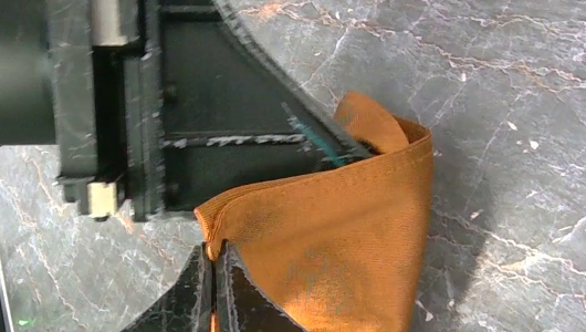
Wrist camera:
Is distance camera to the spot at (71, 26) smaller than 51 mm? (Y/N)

N

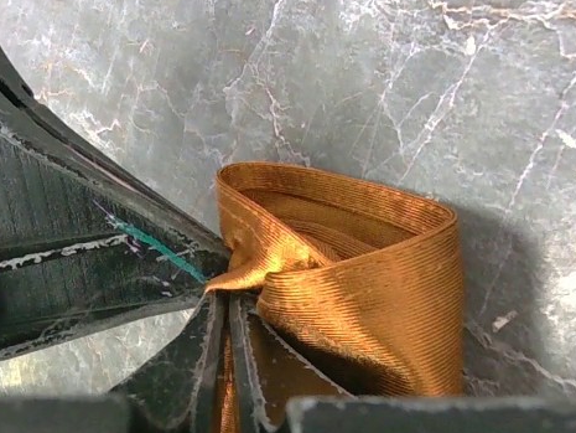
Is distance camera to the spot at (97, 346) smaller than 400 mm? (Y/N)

Y

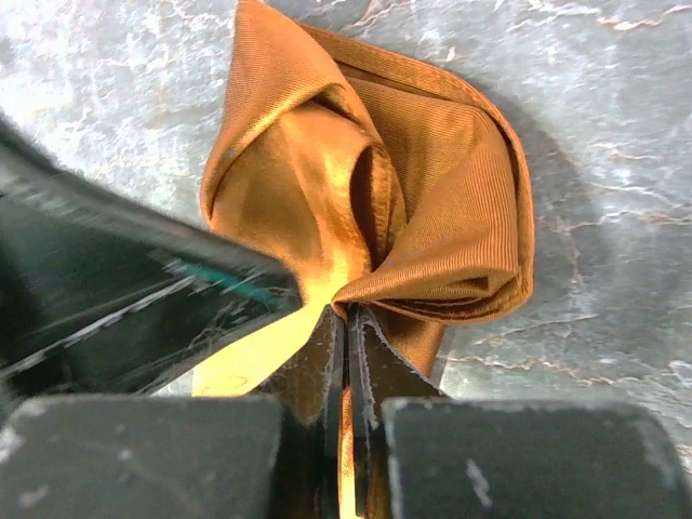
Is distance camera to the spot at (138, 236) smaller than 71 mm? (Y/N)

N

